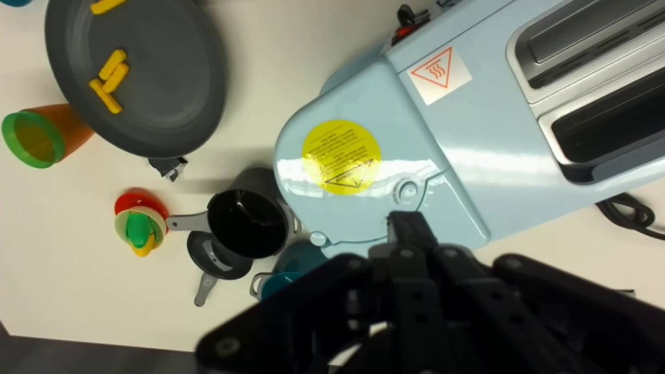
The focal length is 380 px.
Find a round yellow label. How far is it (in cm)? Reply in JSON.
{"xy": [340, 147], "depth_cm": 30.0}
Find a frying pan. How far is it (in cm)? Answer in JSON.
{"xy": [169, 95], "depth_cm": 53.1}
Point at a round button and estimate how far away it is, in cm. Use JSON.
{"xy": [409, 187], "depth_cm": 30.4}
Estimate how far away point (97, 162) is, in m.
0.617
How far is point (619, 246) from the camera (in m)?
0.522
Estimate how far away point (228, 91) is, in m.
0.518
